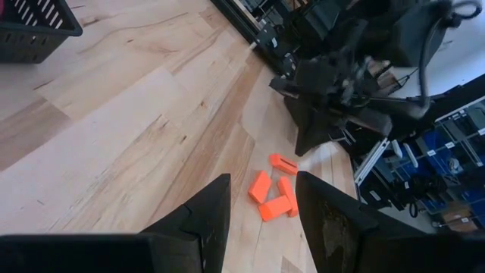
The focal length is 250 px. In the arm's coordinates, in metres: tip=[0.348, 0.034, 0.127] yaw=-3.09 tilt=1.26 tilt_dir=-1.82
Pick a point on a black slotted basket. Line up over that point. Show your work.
Black slotted basket: pixel (29, 36)
Spot straight below the gripper: (132, 262)
Offset right in the picture ≈ -0.133 m
Offset up in the picture ≈ 0.105 m
Picture right, in the arm's axes = (cos(yaw), sin(yaw)) = (cos(-3.09), sin(-3.09)) = (-0.999, -0.052)
Picture up, in the arm's axes = (-sin(yaw), cos(yaw)) = (0.052, -0.999)
Move = offset right × picture right + offset up × picture up = -0.133 × (-0.999, -0.052) + 0.105 × (0.052, -0.999) = (0.138, -0.098) m
Goal = tip + move = (0.348, 0.034) + (0.138, -0.098) = (0.486, -0.064) m
Distance to move = √(0.138² + (-0.098)²) = 0.169 m
Lined up before moving (within 0.02 m)? 0.169 ≥ 0.02, so no
